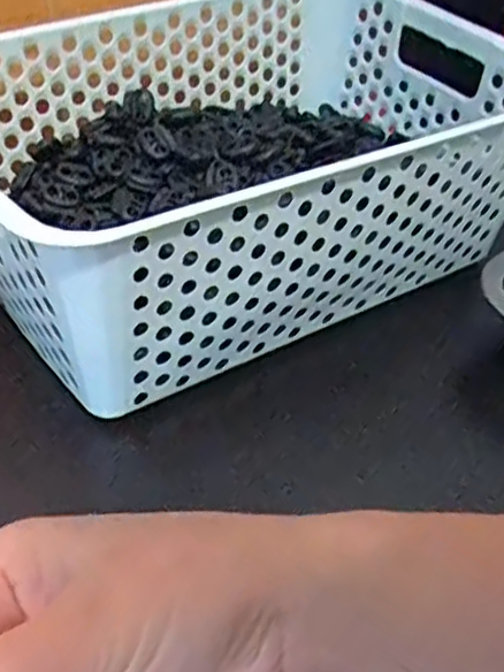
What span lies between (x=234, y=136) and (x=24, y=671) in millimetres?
360

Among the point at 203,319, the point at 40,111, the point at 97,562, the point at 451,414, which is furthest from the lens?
the point at 40,111

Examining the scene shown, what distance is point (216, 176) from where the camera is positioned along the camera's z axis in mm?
429

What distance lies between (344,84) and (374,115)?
0.109ft

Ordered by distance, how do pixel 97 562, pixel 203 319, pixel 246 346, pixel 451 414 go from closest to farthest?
pixel 97 562
pixel 203 319
pixel 246 346
pixel 451 414

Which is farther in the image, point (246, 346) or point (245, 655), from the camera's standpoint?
point (246, 346)

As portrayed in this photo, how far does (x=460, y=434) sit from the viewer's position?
0.427 metres

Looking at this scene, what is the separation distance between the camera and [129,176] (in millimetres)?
432

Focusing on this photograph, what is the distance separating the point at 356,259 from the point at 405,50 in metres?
0.217

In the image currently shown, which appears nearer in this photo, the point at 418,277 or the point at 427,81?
the point at 418,277

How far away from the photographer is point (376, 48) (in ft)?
1.787

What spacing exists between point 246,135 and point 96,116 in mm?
98

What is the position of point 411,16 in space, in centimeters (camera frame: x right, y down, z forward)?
(10.7, -21.5, 53.5)

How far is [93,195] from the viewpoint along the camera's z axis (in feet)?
1.403

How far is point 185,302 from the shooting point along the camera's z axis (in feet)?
1.099

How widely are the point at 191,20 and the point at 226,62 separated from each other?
0.037 metres

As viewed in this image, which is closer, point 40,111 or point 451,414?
point 451,414

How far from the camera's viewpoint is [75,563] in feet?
0.641

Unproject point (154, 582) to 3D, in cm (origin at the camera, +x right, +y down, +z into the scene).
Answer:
(-2.3, 6.0, 18.3)

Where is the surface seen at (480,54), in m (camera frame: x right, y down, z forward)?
(0.143, -0.175, 0.495)

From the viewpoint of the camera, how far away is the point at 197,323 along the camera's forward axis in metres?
0.348

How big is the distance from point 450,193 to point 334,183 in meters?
0.088

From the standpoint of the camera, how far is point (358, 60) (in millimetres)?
557
